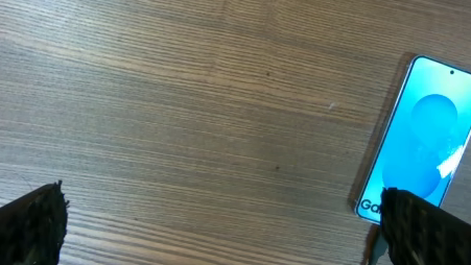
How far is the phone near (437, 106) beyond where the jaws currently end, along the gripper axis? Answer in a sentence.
The along-axis distance from the fingertips to the phone near (437, 106) works out to 17.5 cm.

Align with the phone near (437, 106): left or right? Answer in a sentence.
The side of the gripper that the phone near (437, 106) is on is the right.

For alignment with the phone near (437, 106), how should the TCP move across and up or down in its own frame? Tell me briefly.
Go 17.3 cm to the right and 6.7 cm down.

